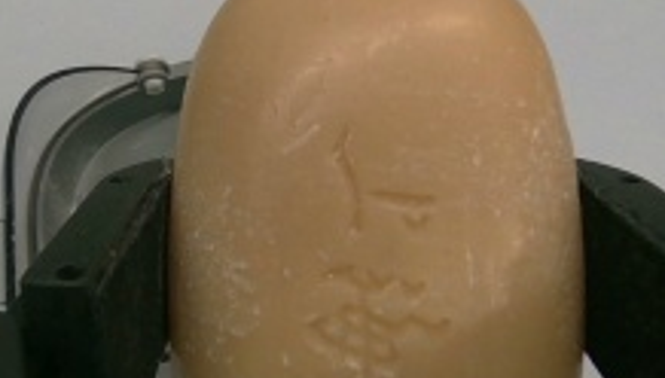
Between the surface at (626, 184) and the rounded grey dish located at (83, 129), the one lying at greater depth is the rounded grey dish located at (83, 129).
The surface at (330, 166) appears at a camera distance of 7.8 centimetres.
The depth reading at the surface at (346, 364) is 7.5 centimetres.
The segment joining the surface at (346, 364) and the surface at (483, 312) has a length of 1.7 centimetres.
